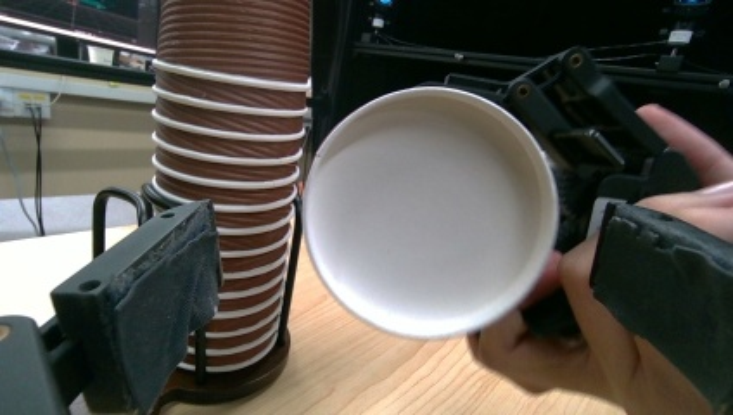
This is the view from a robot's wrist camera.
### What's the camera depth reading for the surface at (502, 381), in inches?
12.4 in

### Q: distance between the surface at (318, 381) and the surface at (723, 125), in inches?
41.2 in

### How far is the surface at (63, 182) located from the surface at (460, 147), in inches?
61.0 in

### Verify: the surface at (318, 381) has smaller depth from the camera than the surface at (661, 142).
no

